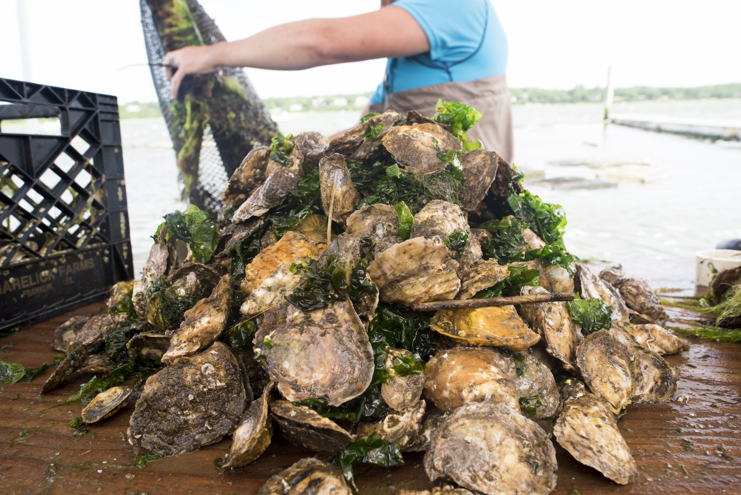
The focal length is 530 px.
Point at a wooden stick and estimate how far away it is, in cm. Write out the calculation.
Pixel: (489, 302)
Endpoints: (412, 307), (572, 296)
Span in the image = √((572 - 412)² + (307 - 296)²) = 160 px
True span ≈ 11.7 cm
Distance from the camera = focal length × true span / span in the image = 530 × 11.7 / 160 = 38.8 cm
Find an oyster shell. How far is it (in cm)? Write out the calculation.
Pixel: (315, 351)
Endpoints: (256, 333), (372, 370)
Span in the image = √((372 - 256)² + (370 - 333)²) = 122 px
True span ≈ 8.1 cm
Distance from the camera = focal length × true span / span in the image = 530 × 8.1 / 122 = 35.2 cm
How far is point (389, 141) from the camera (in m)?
0.471
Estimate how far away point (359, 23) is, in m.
0.640
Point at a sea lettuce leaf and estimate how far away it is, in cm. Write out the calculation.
Pixel: (192, 231)
Endpoints: (165, 215), (215, 246)
Span in the image = √((215 - 165)² + (246 - 215)²) = 59 px
True span ≈ 5.6 cm
Distance from the camera = focal length × true span / span in the image = 530 × 5.6 / 59 = 50.3 cm
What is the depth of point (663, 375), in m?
0.413
